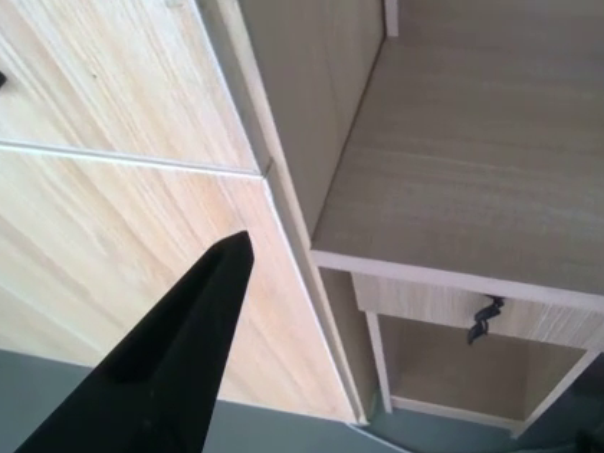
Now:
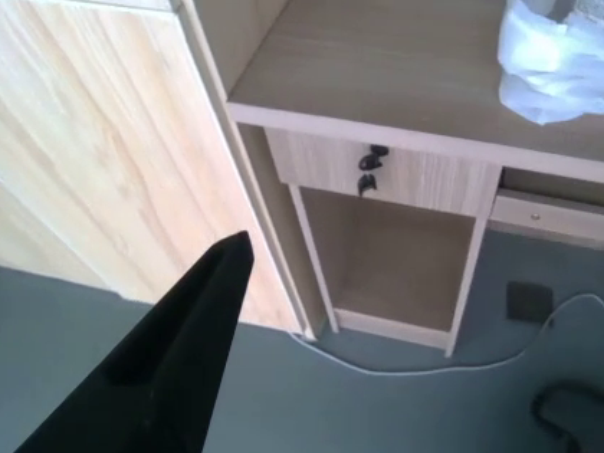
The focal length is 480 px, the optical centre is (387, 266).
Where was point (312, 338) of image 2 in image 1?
[365, 423]
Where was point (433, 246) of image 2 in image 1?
hidden
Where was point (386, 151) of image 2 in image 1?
[504, 302]
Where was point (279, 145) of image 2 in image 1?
[366, 285]
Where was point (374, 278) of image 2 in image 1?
[432, 358]
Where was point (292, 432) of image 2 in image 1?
out of view
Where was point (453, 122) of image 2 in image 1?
[599, 272]
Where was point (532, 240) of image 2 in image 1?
hidden
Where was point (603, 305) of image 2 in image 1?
out of view
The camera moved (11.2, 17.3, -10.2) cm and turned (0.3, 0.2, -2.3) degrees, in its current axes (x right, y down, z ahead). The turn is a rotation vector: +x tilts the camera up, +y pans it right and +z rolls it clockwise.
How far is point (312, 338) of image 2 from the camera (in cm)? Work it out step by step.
Match in image 1: (365, 423)
Lens distortion: small
Without the rotation = (365, 423) rotated by (-0.3, -0.2, 2.3) degrees = (357, 425)
Parallax in y = 425 − 338 = 87 px
Pixels from centre = 425 − 266 = 159 px
Depth = (focal length × move down − pixels from centre × move ahead) ÷ parallax = (480 × 17.3 − 159 × (-10.2)) ÷ 87 = (8304 − (-1621.8)) ÷ 87 = 9925.8 ÷ 87 = 114.1 cm
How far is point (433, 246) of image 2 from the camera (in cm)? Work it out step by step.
Match in image 1: hidden, so can't triangulate
Depth by eye ≈ 114.0 cm
